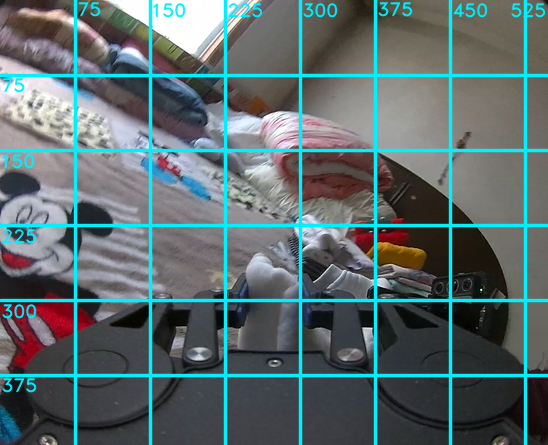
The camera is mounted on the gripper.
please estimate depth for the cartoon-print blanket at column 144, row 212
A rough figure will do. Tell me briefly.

Looks like 32 centimetres.

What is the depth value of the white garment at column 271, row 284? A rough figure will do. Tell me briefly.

About 13 centimetres.

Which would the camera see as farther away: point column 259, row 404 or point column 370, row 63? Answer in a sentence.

The more distant is point column 370, row 63.

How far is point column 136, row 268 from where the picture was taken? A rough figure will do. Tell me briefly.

Around 22 centimetres.

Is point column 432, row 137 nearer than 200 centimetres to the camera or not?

Yes.

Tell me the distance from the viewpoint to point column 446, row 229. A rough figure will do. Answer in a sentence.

It's about 109 centimetres away.

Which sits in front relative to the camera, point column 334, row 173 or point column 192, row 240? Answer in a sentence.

Point column 192, row 240 is closest.

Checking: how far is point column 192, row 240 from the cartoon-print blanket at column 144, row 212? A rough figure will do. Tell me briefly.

Straight line: 8 centimetres.

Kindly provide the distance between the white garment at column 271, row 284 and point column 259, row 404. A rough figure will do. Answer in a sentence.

It comes to 9 centimetres.

